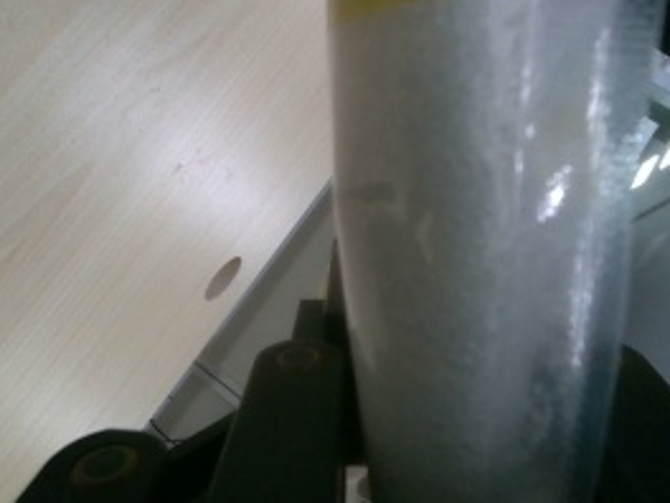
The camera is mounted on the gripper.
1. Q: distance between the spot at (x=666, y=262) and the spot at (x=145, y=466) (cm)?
Approximately 225.7 cm
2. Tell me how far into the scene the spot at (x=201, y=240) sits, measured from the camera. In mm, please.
Approximately 429 mm
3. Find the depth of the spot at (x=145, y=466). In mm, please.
Approximately 64 mm
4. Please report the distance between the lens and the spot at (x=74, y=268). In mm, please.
Approximately 309 mm
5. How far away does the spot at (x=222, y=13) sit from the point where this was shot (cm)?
Approximately 27.6 cm
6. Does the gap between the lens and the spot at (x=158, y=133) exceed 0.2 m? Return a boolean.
True
